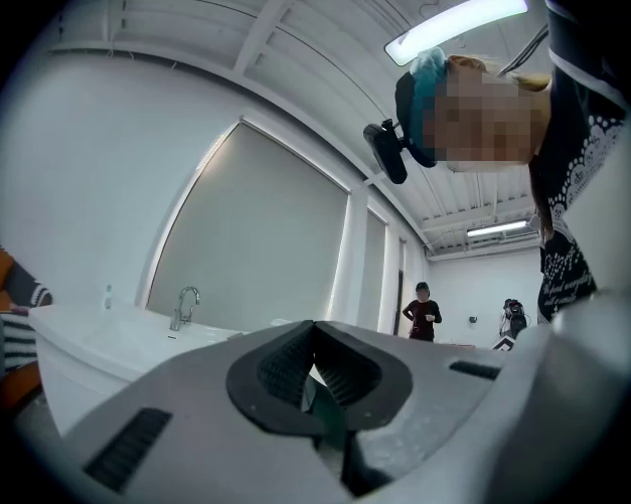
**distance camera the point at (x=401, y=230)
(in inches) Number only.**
105.3

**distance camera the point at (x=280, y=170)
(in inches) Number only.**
52.1

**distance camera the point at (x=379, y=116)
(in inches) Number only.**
47.7

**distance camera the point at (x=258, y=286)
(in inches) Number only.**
43.3

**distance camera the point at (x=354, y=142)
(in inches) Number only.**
60.9

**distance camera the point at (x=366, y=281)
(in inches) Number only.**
75.4

